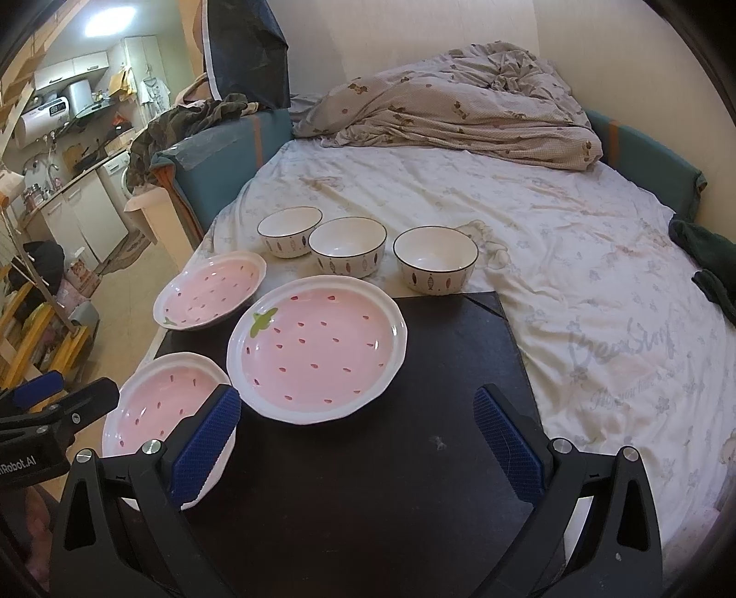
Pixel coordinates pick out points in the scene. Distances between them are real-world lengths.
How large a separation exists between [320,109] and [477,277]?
3.554ft

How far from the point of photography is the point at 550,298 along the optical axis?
316mm

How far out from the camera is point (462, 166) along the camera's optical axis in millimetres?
664

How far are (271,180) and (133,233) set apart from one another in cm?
232.3

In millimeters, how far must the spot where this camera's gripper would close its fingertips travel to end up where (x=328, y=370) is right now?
174

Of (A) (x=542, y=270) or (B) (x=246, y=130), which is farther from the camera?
(B) (x=246, y=130)

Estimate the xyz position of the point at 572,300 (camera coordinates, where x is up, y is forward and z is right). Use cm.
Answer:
(0.7, 30.5, 29.3)

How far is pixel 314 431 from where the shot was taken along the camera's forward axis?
0.253 meters

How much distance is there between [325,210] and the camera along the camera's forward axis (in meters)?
0.558

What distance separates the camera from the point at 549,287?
32.9 cm

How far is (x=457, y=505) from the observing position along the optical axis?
0.186m

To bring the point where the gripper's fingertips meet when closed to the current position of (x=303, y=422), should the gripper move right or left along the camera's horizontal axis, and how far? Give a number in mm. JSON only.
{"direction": "left", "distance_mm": 47}

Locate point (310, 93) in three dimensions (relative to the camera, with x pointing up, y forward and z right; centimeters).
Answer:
(110.9, 116.2, -24.0)

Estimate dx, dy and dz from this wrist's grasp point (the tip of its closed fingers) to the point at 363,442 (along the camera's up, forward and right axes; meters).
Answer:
(-0.090, 0.112, 0.005)

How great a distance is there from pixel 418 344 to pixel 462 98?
0.948 meters

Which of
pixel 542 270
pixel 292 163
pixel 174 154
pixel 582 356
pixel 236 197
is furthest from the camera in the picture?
pixel 292 163

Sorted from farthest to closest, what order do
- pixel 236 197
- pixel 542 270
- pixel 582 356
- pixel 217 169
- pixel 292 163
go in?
pixel 292 163
pixel 236 197
pixel 217 169
pixel 542 270
pixel 582 356

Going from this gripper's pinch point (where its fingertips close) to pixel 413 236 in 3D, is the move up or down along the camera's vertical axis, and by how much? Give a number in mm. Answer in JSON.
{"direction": "up", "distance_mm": 136}

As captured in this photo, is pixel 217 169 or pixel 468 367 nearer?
pixel 468 367

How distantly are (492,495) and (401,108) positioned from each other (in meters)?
1.134

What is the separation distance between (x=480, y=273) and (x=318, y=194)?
0.413 m

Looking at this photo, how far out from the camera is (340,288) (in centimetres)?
35.9

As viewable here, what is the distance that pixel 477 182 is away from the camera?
0.572 metres

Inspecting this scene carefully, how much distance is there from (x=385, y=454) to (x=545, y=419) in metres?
0.166

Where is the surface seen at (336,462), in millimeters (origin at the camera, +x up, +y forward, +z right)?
(-142, 230, -18)

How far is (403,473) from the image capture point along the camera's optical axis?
215 millimetres

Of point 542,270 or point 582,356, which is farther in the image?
point 542,270
